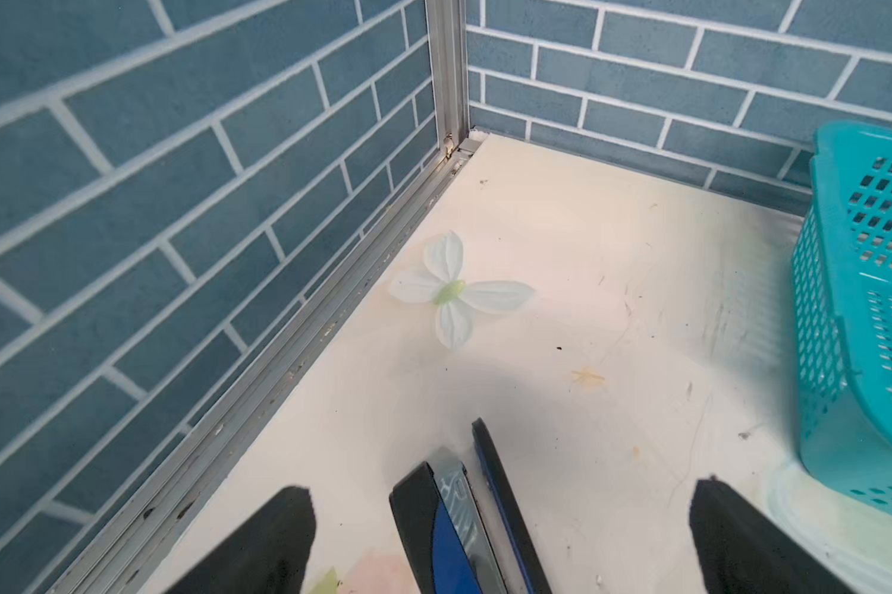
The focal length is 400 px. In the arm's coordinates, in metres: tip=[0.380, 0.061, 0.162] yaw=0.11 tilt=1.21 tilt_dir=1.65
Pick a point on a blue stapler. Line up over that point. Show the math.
Blue stapler: at (457, 523)
Spot straight below the gripper: (484, 577)
Gap right in the image ≈ -0.016 m
Gap up in the image ≈ 0.022 m
Image right, in the arm's axes = (cos(yaw), sin(yaw)) = (cos(0.11), sin(0.11)) = (0.994, 0.110)
Image up, in the arm's axes = (-sin(yaw), cos(yaw)) = (-0.110, 0.994)
Move = gap right × image right + gap up × image up = -0.016 × (0.994, 0.110) + 0.022 × (-0.110, 0.994) = (-0.018, 0.020) m
New position = tip + move = (0.380, 0.061) + (-0.018, 0.020) = (0.362, 0.081) m
Distance to move = √((-0.018)² + 0.020²) = 0.027 m
Lined up to begin with (within 0.02 m)? 0.027 ≥ 0.02, so no
